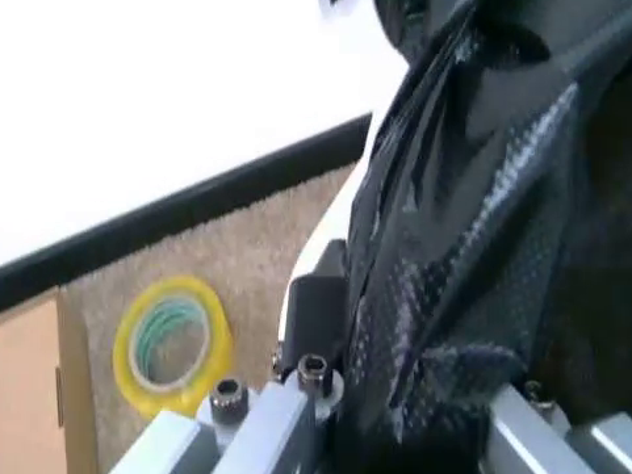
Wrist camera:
Checking: how far is pixel <509, 461> from the yellow tape roll at <172, 344>? A rough figure will do. Don't use digits. forty-six centimetres
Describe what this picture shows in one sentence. A gripper with metal bolts is next to shiny black plastic, with a roll of yellow tape and part of a cardboard box on a speckled brownish surface beyond it.
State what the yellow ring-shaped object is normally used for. It is normally used for sticking things together or sealing packages.
How far does the yellow tape roll at <172, 344> lie from the point of view of this shot? A rough figure will do. Don't use digits. forty-nine centimetres
Looking at this photo, what's the depth of pixel <59, 126>? A rough figure will do. Don't use digits. forty-three centimetres
Let me know whether pixel <544, 445> is farther from the camera than 3 centimetres. (yes/no) yes
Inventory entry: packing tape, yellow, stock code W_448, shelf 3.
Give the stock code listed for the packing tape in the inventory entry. The stock code listed for the packing tape is W_448.
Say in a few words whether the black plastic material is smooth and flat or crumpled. Crumpled and creased
